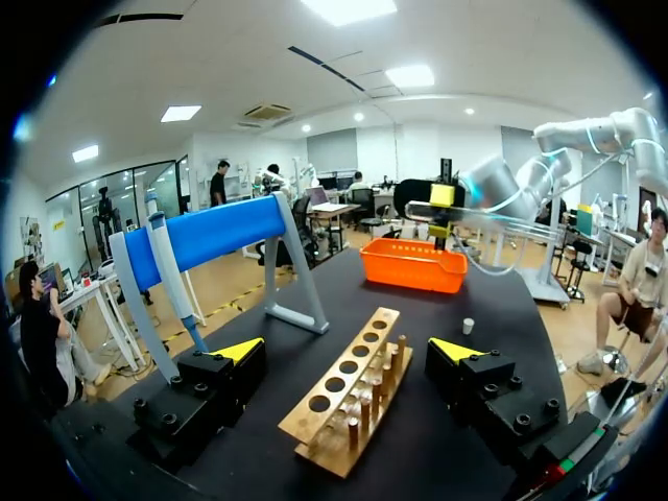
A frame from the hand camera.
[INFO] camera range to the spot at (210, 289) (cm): 229
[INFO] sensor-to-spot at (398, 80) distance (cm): 235
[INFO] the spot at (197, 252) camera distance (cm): 24
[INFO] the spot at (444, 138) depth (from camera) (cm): 413
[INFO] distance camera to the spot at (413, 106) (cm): 334
